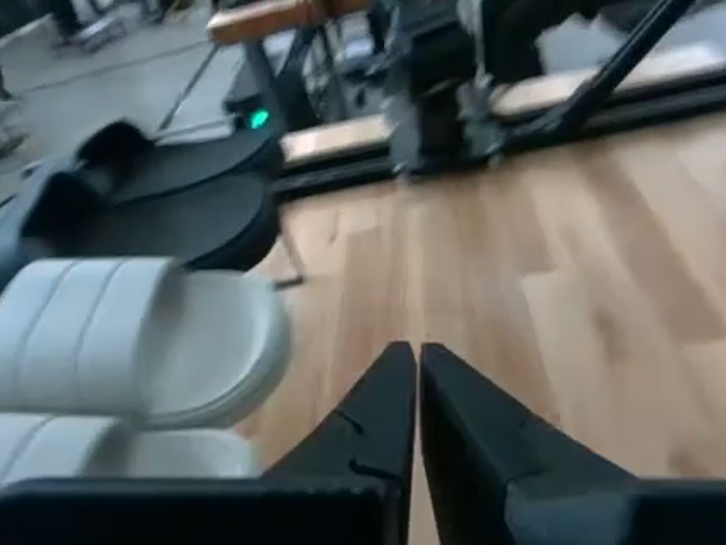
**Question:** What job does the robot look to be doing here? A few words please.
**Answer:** Handling or sorting slide sandals

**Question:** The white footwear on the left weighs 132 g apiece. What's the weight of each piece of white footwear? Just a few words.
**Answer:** 132 g each

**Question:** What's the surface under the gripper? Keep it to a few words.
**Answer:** A light wood-plank tabletop

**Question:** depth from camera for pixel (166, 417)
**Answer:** 23.0 cm

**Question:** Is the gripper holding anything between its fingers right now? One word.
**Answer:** No

